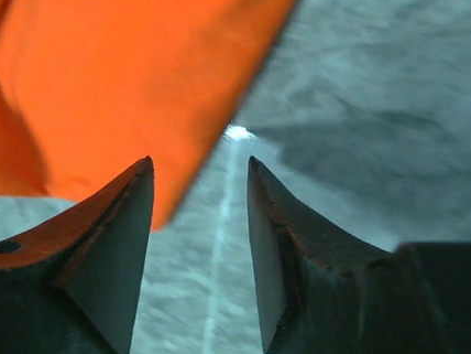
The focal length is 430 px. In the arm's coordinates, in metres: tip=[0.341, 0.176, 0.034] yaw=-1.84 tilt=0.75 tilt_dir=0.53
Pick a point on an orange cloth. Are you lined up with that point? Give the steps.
Orange cloth: pixel (69, 17)
Spot straight below the gripper: (232, 148)
Offset right in the image ≈ -0.077 m
Offset up in the image ≈ 0.044 m
Image right, in the arm's axes = (cos(yaw), sin(yaw)) = (cos(-1.84), sin(-1.84)) = (-0.266, -0.964)
Image up, in the arm's axes = (-sin(yaw), cos(yaw)) = (0.964, -0.266)
Move = offset right × image right + offset up × image up = -0.077 × (-0.266, -0.964) + 0.044 × (0.964, -0.266) = (0.063, 0.063) m
New position = tip + move = (0.341, 0.176) + (0.063, 0.063) = (0.404, 0.239) m
Distance to move = √(0.063² + 0.063²) = 0.089 m
Lined up (within 0.02 m)? 0.089 ≥ 0.02, so no
